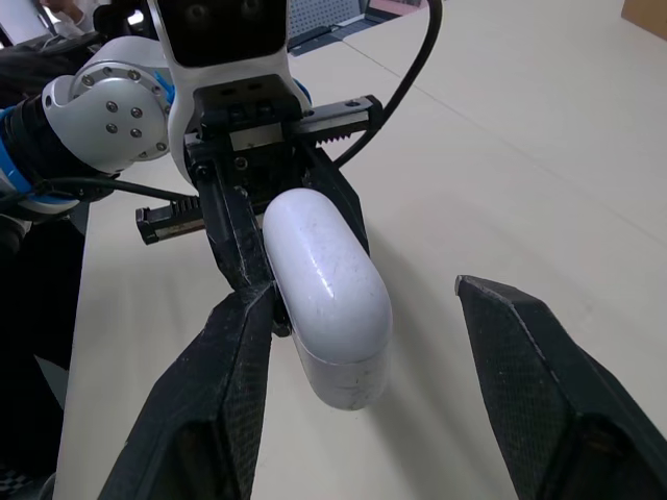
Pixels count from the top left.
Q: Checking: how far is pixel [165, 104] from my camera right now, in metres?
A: 0.219 m
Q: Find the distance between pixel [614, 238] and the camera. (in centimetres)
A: 25.8 cm
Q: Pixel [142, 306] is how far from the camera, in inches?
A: 11.7 in
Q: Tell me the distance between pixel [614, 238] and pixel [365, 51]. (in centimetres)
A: 44.3 cm
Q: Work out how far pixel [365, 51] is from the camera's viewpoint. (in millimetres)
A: 575 mm
